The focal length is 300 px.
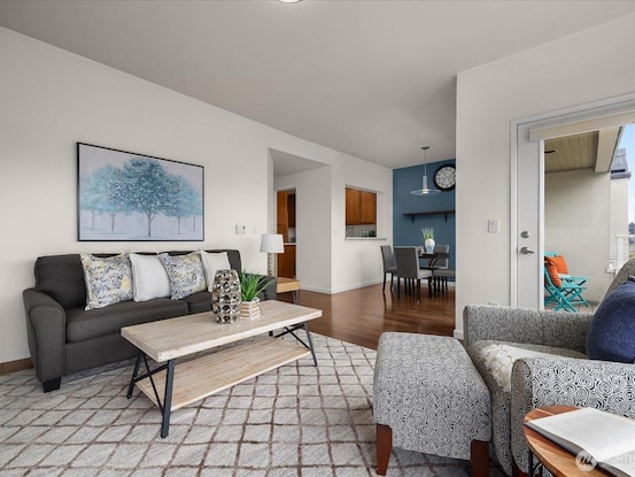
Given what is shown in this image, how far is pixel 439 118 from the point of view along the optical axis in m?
4.19

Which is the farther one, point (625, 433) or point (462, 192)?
point (462, 192)

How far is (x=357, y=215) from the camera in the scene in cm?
716

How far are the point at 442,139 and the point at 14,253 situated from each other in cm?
558

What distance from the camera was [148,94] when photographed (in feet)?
10.4

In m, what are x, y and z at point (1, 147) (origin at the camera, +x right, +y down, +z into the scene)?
(-2.49, -0.71, 2.32)

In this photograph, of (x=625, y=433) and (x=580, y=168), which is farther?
(x=580, y=168)

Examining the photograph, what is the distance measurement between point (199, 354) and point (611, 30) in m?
4.16

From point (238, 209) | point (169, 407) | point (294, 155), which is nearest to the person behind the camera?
point (169, 407)

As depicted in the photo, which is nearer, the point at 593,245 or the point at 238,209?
the point at 593,245

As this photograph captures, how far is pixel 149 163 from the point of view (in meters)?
3.13

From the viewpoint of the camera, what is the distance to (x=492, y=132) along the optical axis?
9.50 ft

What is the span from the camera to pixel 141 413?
66.9 inches

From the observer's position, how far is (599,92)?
242 cm

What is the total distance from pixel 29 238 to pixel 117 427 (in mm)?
1861

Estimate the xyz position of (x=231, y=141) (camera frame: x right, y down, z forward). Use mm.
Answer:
(-1141, -1272, 3954)

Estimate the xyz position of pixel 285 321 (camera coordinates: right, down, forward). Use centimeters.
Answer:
(-22, 56, 203)

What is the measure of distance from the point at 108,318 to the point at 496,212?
337cm

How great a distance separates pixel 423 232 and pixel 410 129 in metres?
2.70

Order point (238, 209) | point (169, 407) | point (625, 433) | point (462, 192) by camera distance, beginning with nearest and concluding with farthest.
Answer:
point (625, 433), point (169, 407), point (462, 192), point (238, 209)

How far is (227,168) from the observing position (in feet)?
12.8

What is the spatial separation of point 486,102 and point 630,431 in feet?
9.73

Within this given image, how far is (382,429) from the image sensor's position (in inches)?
50.0
